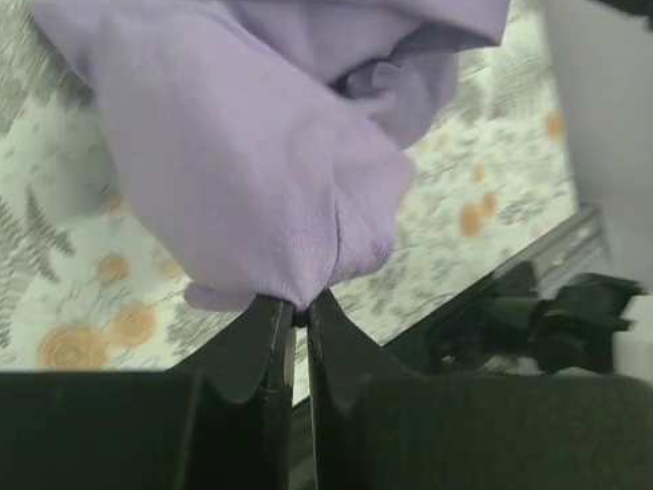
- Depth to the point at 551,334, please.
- The depth is 487mm.
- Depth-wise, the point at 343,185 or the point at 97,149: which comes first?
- Going with the point at 343,185.
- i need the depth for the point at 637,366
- It's 444mm away.
